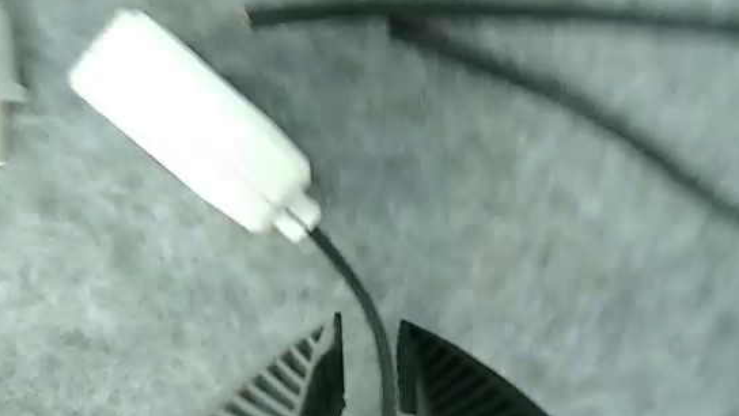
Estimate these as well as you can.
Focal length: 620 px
(1) how long the white connector at (137, 75) in real life
Solution: Best guess, 2.2 inches.
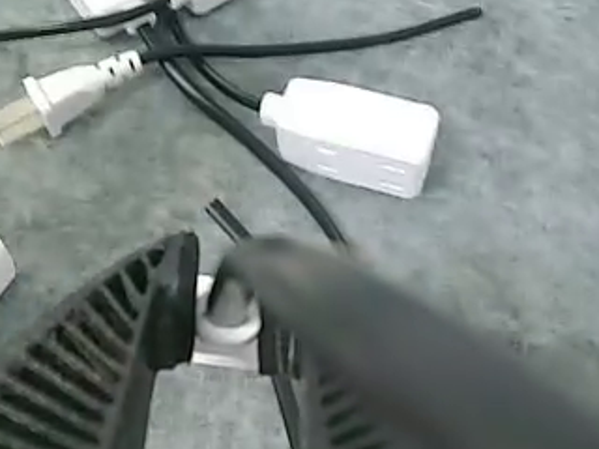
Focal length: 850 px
(2) how long the small white plug at (364, 137) in real life
Solution: Best guess, 2.3 inches.
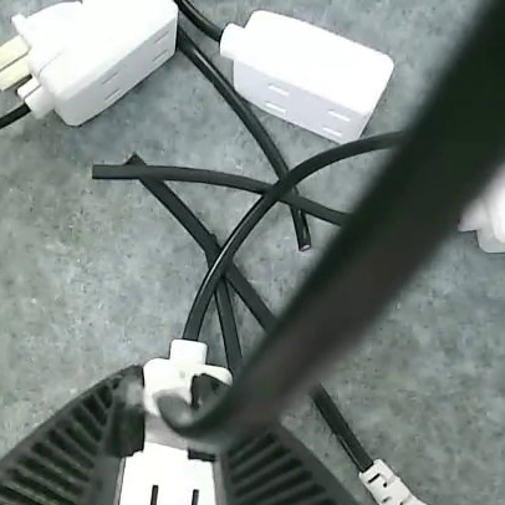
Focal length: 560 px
(3) how long the white plug at (302, 74) in real life
Solution: Best guess, 2.2 inches.
